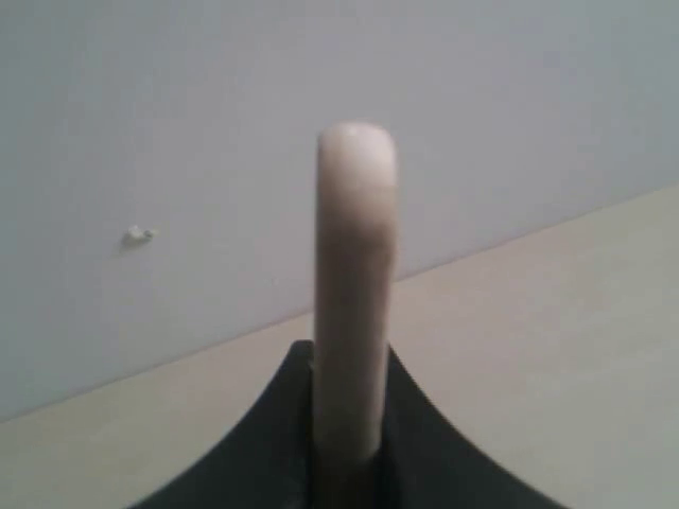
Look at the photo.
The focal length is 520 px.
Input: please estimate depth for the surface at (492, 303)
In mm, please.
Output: 420 millimeters
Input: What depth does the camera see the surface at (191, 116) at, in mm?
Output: 371 millimeters
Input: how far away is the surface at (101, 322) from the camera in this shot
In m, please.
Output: 0.429 meters
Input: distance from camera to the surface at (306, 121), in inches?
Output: 15.4 inches
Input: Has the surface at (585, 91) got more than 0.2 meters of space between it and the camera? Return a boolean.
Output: true
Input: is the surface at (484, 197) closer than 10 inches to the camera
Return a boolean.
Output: false
